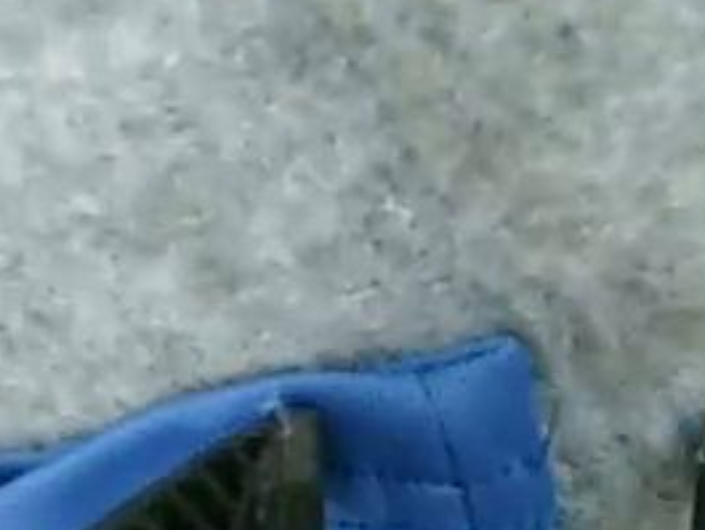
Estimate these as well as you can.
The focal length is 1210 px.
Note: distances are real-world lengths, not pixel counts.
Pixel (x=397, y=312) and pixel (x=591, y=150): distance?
1.0 in
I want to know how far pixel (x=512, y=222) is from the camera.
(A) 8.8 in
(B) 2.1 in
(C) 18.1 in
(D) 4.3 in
D
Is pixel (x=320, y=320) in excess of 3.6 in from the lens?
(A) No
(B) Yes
B
